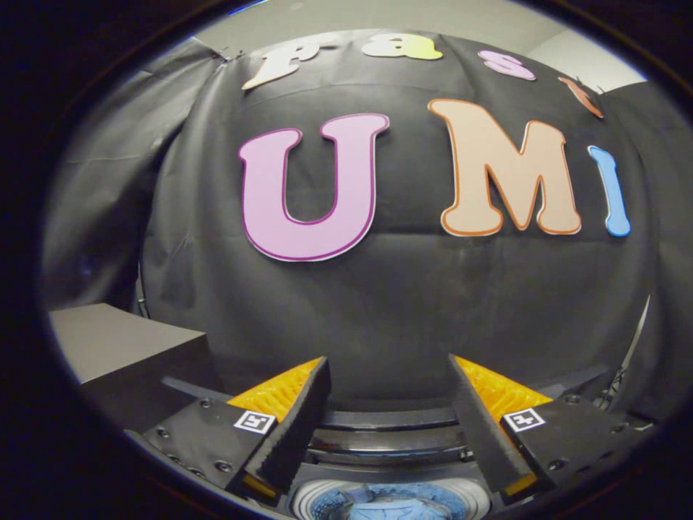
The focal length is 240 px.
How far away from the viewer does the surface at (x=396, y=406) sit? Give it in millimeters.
373
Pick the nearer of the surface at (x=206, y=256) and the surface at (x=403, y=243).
surface at (x=403, y=243)
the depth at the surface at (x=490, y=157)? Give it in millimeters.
317
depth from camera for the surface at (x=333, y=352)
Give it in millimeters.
392
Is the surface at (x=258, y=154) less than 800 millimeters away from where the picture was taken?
Yes
